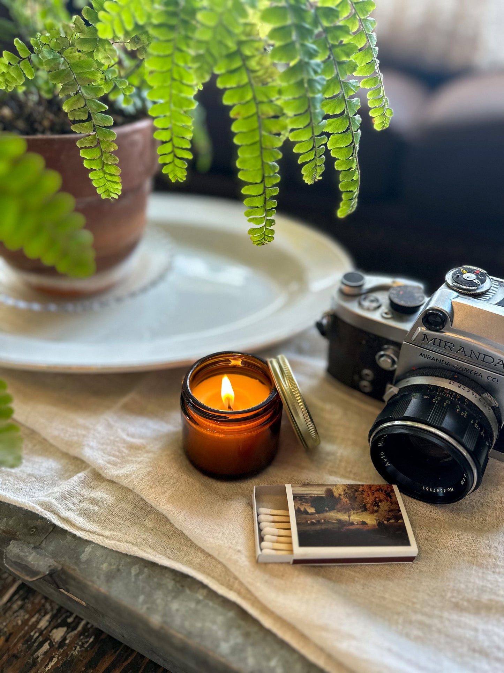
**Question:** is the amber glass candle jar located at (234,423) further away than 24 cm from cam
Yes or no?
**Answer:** yes

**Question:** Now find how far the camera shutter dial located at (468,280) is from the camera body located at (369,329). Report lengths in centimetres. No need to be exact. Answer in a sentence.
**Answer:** Measured point to point, the camera body located at (369,329) and the camera shutter dial located at (468,280) are 7 cm apart.

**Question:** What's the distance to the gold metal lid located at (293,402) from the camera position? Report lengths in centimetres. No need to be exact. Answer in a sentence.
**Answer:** The gold metal lid located at (293,402) is at a depth of 45 cm.

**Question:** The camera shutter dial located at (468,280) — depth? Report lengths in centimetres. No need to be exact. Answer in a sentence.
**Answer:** The camera shutter dial located at (468,280) appears at a camera distance of 44 cm.

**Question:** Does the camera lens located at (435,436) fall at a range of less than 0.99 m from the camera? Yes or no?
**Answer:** yes

